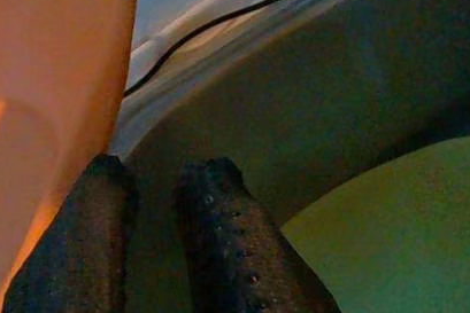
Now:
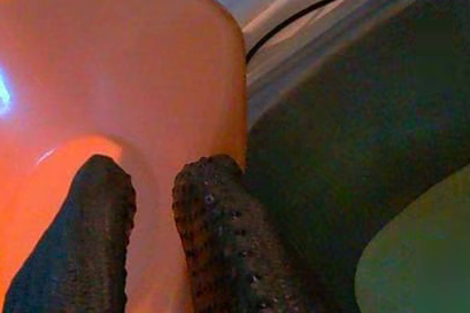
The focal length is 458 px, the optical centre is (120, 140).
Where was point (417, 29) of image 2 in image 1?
[312, 48]
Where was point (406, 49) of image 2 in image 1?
[301, 67]
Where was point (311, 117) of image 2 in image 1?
[210, 124]
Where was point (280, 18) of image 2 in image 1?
[194, 26]
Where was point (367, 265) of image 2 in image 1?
hidden
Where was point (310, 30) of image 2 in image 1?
[220, 40]
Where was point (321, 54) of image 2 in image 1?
[224, 63]
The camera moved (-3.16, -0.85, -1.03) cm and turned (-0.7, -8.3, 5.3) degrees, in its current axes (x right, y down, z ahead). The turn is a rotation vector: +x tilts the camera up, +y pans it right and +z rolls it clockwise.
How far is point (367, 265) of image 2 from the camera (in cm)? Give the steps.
Match in image 1: hidden, so can't triangulate
Estimated depth: about 37.3 cm
